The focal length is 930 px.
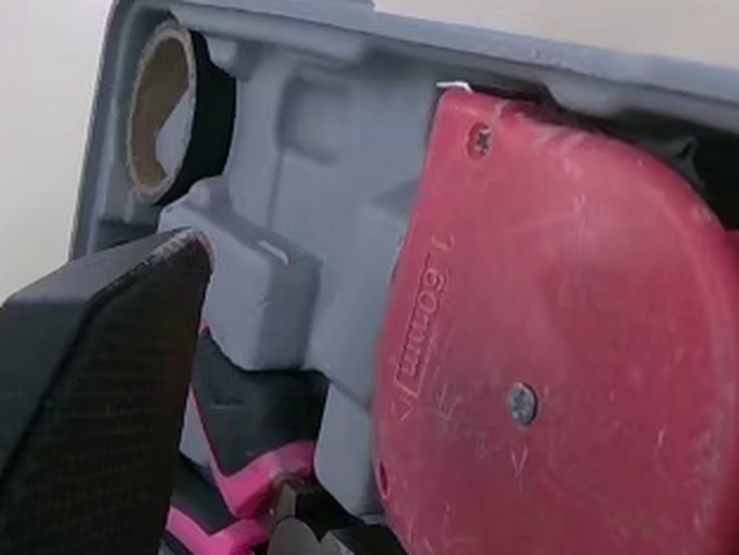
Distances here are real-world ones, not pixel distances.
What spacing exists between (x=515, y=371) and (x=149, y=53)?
0.424 feet

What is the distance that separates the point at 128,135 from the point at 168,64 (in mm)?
17

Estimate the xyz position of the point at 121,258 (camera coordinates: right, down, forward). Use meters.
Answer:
(-0.023, -0.002, 0.090)

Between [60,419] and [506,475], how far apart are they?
0.048 metres

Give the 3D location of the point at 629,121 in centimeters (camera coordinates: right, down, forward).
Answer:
(2.6, -1.6, 9.1)

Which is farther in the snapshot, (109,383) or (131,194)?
(131,194)

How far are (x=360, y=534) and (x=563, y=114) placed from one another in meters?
0.063

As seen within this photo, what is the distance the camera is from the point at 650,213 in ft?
0.267

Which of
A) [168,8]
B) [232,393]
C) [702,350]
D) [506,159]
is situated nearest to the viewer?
[702,350]

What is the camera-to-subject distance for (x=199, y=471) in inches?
6.53

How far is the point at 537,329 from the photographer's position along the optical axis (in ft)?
0.309

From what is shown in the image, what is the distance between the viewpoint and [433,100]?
0.126m

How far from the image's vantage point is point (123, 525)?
8.0cm

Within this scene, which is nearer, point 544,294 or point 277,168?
point 544,294

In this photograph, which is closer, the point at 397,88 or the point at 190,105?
the point at 397,88

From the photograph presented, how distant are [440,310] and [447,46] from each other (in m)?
0.032

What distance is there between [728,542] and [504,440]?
0.027 metres

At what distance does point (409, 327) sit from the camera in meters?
0.113

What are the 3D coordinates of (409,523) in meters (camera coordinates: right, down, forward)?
(0.005, 0.028, 0.110)

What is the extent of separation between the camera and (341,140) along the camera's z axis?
146 mm

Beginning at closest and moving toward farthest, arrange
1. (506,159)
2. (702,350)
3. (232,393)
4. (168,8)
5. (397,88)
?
1. (702,350)
2. (506,159)
3. (397,88)
4. (232,393)
5. (168,8)

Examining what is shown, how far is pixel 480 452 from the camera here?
0.331 ft

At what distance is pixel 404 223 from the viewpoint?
13.1 centimetres
